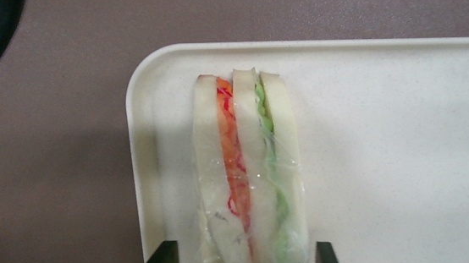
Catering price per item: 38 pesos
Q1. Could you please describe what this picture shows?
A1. A sandwich in clear wrapping, with red and green fillings between white bread, lies on a pale tray on a brownish surface, with dark gripper tips at the bottom edge.

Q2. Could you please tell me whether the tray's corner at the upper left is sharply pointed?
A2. No, that corner is rounded.

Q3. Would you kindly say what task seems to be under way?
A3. The gripper seems to be picking up or setting down a wrapped sandwich.

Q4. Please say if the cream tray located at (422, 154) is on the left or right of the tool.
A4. right

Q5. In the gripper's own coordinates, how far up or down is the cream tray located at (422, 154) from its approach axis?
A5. up by 0.043 metres

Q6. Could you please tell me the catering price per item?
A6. 38 pesos

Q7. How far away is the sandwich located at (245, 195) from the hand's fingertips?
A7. ~0.039 metres

